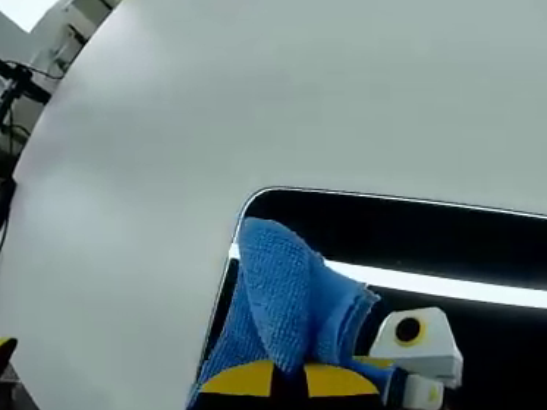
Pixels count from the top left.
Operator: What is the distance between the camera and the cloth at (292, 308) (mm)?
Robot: ~109 millimetres
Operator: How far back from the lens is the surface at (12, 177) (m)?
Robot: ~0.425 metres
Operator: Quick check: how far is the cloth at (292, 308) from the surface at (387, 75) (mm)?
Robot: ~153 millimetres
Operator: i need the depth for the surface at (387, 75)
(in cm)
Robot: ~17.5 centimetres
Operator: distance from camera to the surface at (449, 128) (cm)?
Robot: ~14.5 centimetres
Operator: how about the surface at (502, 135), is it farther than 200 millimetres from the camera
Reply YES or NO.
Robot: NO
